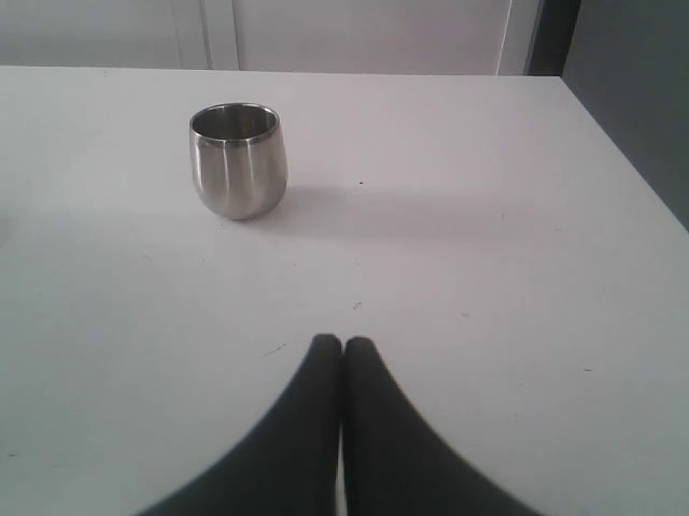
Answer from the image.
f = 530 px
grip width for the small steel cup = 7 centimeters.
